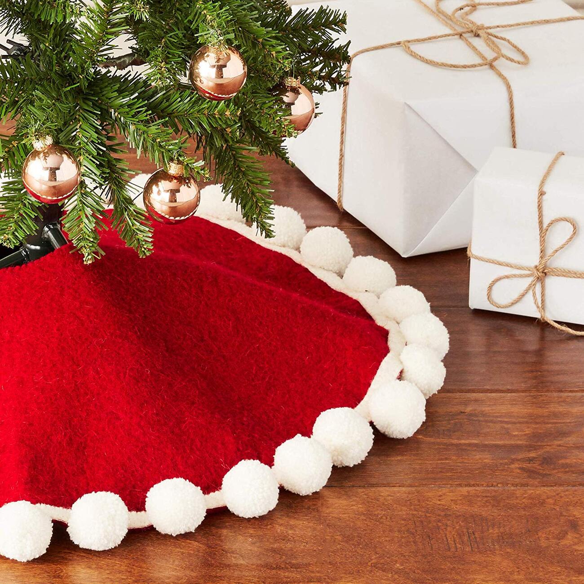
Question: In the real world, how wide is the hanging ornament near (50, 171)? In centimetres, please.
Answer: 5.0

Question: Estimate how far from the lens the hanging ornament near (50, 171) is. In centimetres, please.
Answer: 109.4

